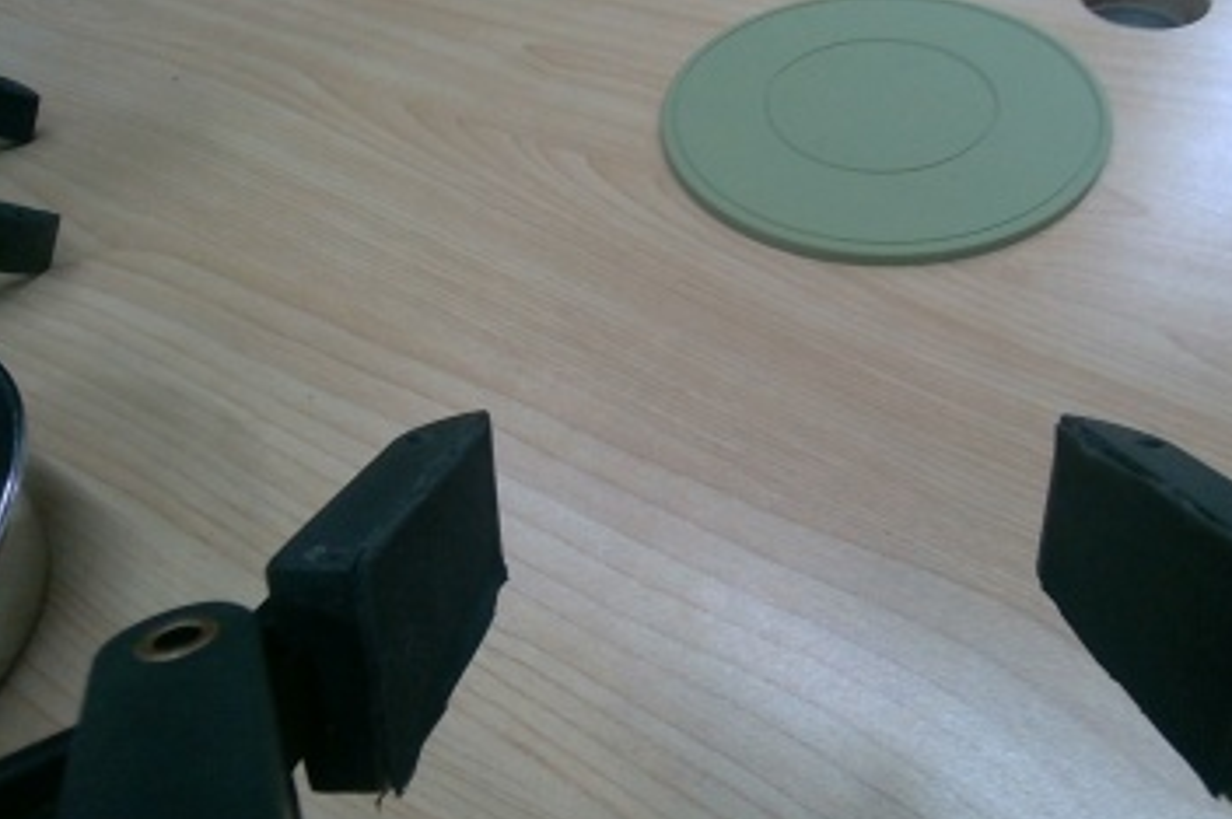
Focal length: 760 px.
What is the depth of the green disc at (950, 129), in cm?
26.7
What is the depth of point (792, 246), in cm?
24.4
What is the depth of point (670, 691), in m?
0.170
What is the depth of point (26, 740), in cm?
17.7
